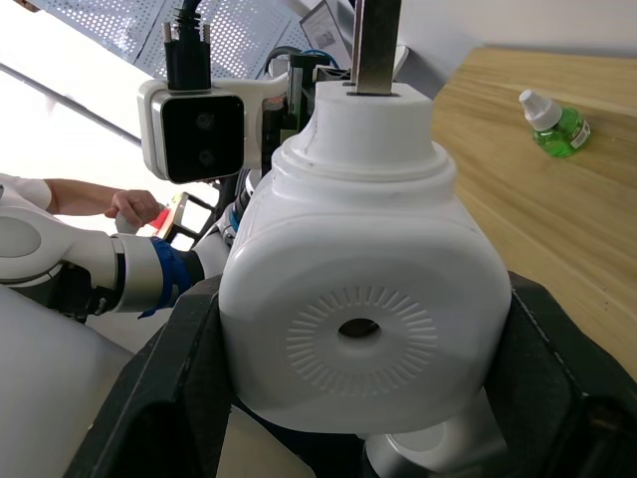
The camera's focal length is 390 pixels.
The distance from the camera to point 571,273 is 33.8 centimeters.
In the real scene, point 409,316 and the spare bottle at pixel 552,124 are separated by 39.4 centimeters, point to point.
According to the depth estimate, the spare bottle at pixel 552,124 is 38.0 centimeters from the camera.
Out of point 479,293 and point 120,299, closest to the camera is point 479,293.
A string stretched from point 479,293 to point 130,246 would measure 30.2 centimeters.
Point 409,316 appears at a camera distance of 7.4 centimeters.
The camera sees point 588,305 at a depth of 31.2 centimeters.
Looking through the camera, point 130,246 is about 31.3 centimeters away.
